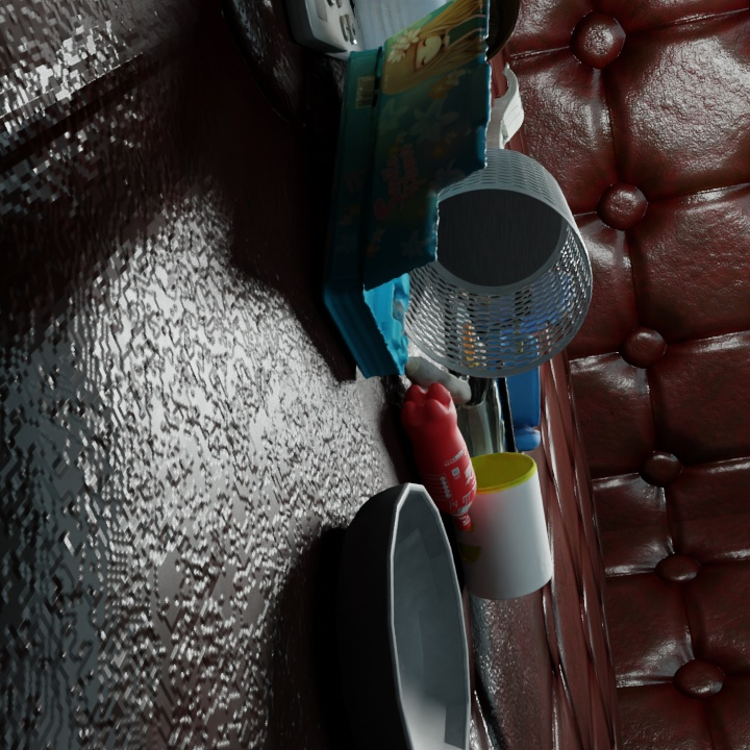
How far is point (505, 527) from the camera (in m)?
0.801
